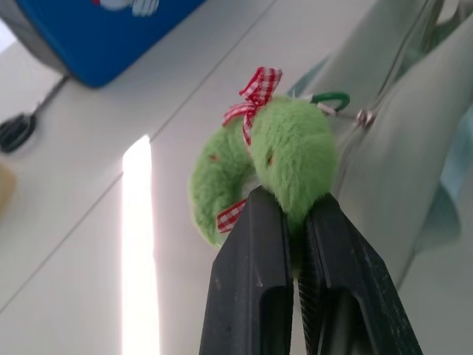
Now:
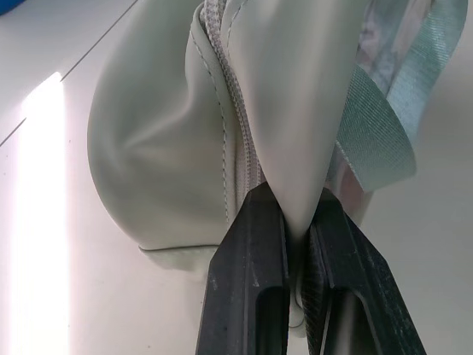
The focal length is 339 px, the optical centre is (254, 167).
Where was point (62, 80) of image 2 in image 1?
[150, 141]
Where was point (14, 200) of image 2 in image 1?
[119, 239]
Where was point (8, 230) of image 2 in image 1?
[116, 263]
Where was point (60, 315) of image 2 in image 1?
[161, 332]
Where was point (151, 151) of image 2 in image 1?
hidden
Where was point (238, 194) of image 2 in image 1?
hidden
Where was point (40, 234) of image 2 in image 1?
[141, 267]
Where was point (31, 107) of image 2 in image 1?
[126, 163]
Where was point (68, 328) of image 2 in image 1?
[168, 343]
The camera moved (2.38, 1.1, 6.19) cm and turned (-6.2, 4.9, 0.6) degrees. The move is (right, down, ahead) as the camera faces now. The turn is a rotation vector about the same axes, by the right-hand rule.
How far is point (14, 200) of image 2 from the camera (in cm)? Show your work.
Match in image 1: (119, 239)
Lens distortion: small
With the camera's turn undone = (119, 239) rotated by (6.2, -4.9, -0.6) degrees = (87, 205)
Parallax in x = 87 - 14 = 73 px
Pixels from centre = 87 - 254 = -167 px
Depth = (focal length * move right - pixels from centre * move ahead) / parallax = (339 * 2.38 - (-167) * 6.19) / 73 = (806.82 - (-1033.73)) / 73 = 1840.55 / 73 = 25.2 cm
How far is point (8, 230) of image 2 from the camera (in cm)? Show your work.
Match in image 1: (116, 263)
Lens distortion: small
With the camera's turn undone = (116, 263) rotated by (6.2, -4.9, -0.6) degrees = (86, 229)
Parallax in x = 86 - 8 = 78 px
Pixels from centre = 86 - 254 = -168 px
Depth = (focal length * move right - pixels from centre * move ahead) / parallax = (339 * 2.38 - (-168) * 6.19) / 78 = (806.82 - (-1039.92)) / 78 = 1846.74 / 78 = 23.7 cm
